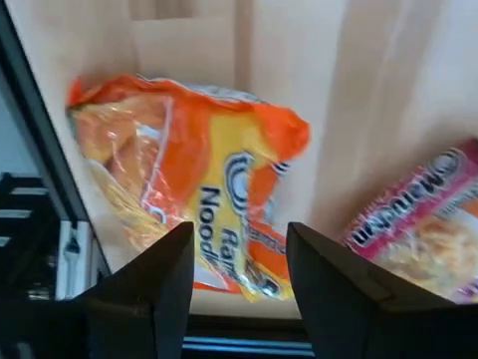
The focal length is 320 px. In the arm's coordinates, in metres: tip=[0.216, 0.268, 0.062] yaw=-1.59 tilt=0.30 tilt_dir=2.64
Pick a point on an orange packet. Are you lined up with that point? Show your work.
Orange packet: pixel (188, 179)
Spot straight below the gripper: (248, 186)
Gap right in the image ≈ -0.025 m
Gap up in the image ≈ 0.000 m
Image right, in the arm's axes = (cos(yaw), sin(yaw)) = (cos(-1.59), sin(-1.59)) = (-0.019, -1.000)
Image up, in the arm's axes = (-sin(yaw), cos(yaw)) = (1.000, -0.019)
Move = gap right × image right + gap up × image up = -0.025 × (-0.019, -1.000) + 0.000 × (1.000, -0.019) = (0.000, 0.025) m
Goal = tip + move = (0.216, 0.268) + (0.000, 0.025) = (0.216, 0.293) m
Distance to move = √(0.000² + 0.025²) = 0.025 m
Lined up (within 0.02 m)? 0.025 ≥ 0.02, so no
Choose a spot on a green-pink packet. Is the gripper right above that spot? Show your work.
Green-pink packet: pixel (447, 230)
Spot straight below the gripper: (248, 186)
Gap right in the image ≈ 0.100 m
Gap up in the image ≈ -0.032 m
Image right, in the arm's axes = (cos(yaw), sin(yaw)) = (cos(-1.59), sin(-1.59)) = (-0.019, -1.000)
Image up, in the arm's axes = (-sin(yaw), cos(yaw)) = (1.000, -0.019)
Move = gap right × image right + gap up × image up = 0.100 × (-0.019, -1.000) + (-0.032) × (1.000, -0.019) = (-0.034, -0.099) m
Goal = tip + move = (0.216, 0.268) + (-0.034, -0.099) = (0.182, 0.169) m
Distance to move = √((-0.034)² + (-0.099)²) = 0.105 m
Lined up (within 0.02 m)? 0.105 ≥ 0.02, so no
